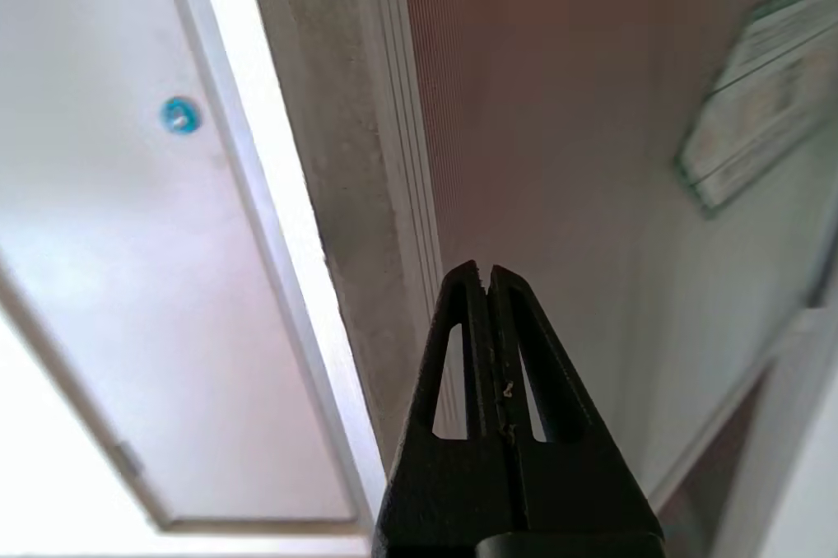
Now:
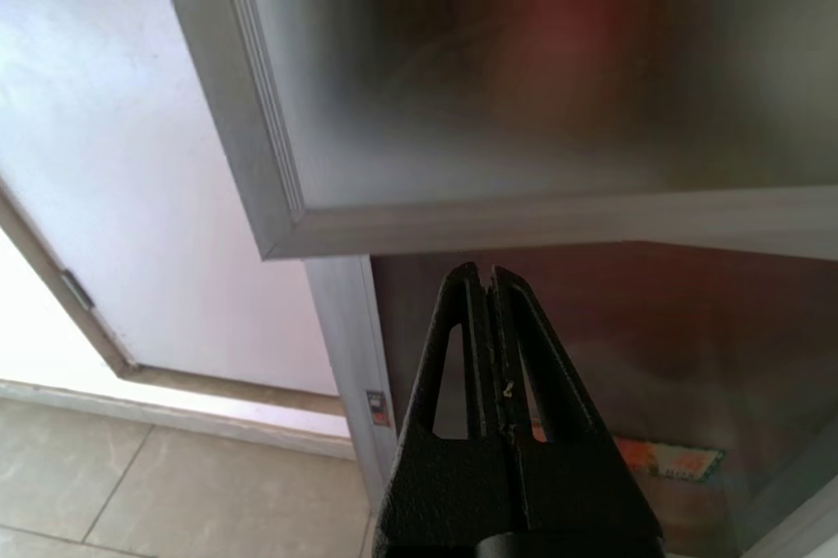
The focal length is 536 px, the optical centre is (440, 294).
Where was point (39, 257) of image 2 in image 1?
[101, 436]
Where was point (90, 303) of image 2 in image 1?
[139, 470]
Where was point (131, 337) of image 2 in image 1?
[171, 490]
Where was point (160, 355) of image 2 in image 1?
[197, 504]
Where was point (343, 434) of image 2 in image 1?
[361, 553]
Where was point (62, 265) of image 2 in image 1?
[118, 440]
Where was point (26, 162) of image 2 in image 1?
[101, 365]
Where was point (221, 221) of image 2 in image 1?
[250, 387]
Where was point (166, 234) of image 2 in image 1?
[207, 402]
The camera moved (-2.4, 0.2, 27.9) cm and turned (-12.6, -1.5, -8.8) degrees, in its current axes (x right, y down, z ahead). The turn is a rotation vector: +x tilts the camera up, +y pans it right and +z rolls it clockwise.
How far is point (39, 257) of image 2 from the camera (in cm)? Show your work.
In image 1: (101, 436)
Lens distortion: small
Corrected for the turn = (101, 436) rotated by (12.6, 1.5, 8.8) degrees = (119, 264)
Parallax in x = 119 - 39 = 80 px
Pixels from centre = 119 - 440 = -321 px
Depth = (focal length * move right - pixels from centre * move ahead) / parallax = (536 * (-2.4) - (-321) * 27.9) / 80 = (-1286.4 - (-8955.9)) / 80 = 7669.5 / 80 = 95.9 cm
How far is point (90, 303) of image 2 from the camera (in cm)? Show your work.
In image 1: (139, 470)
Lens distortion: small
Corrected for the turn = (139, 470) rotated by (12.6, 1.5, 8.8) degrees = (154, 301)
Parallax in x = 154 - 90 = 64 px
Pixels from centre = 154 - 440 = -286 px
Depth = (focal length * move right - pixels from centre * move ahead) / parallax = (536 * (-2.4) - (-286) * 27.9) / 64 = (-1286.4 - (-7979.4)) / 64 = 6693 / 64 = 104.6 cm
